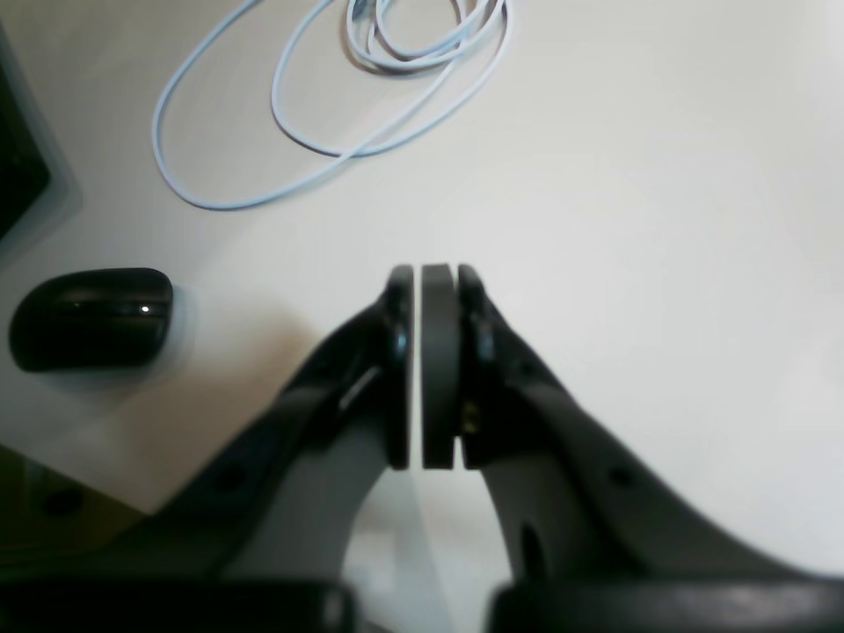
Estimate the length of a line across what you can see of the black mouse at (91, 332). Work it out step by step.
Actual span ~ 5.7 cm
Edges: (88, 271), (94, 369)
Span in pixels = sqrt((94 - 88)**2 + (369 - 271)**2) = 98 px
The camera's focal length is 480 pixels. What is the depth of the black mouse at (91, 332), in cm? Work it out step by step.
Depth = focal length * actual span / span in pixels = 480 * 5.7 / 98 = 27.9 cm
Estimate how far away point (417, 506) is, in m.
0.206
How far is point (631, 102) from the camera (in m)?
0.237
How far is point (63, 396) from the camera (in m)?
0.292
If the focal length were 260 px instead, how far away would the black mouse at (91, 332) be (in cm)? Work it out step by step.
Depth = focal length * actual span / span in pixels = 260 * 5.7 / 98 = 15.1 cm
